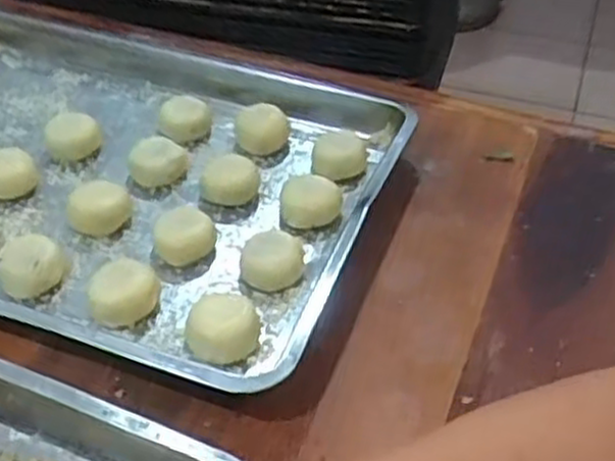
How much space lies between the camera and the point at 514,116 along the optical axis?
0.840 m

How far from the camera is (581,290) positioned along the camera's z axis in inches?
25.74

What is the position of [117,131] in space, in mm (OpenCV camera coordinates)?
(-203, -106, 834)

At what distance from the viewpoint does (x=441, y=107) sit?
84.4 cm

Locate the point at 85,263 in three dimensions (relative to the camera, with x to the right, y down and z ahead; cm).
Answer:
(-18.9, 2.8, 66.1)

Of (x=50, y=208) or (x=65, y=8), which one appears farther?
(x=65, y=8)

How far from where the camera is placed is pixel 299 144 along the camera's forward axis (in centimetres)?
81.3

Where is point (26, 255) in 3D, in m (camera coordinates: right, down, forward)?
(-0.226, 0.020, 0.624)

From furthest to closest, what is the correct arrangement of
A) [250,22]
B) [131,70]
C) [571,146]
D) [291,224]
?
[250,22] > [131,70] > [571,146] > [291,224]

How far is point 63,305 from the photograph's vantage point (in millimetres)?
631

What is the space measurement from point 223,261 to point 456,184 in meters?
0.242

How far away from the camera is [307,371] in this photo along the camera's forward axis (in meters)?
0.576

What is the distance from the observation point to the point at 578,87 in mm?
2238

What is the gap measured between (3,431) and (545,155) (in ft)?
1.818

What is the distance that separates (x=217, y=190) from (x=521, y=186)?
28.6cm

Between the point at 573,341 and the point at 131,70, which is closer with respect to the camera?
the point at 573,341

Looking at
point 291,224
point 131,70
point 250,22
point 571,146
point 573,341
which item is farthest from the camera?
point 250,22

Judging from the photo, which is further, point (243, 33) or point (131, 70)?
point (243, 33)

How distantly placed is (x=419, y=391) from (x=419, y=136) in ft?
1.014

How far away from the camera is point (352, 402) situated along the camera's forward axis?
563 mm

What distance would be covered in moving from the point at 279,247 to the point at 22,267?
8.16 inches

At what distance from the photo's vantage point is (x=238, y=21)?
3.313 feet

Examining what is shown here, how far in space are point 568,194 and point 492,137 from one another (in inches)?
3.98
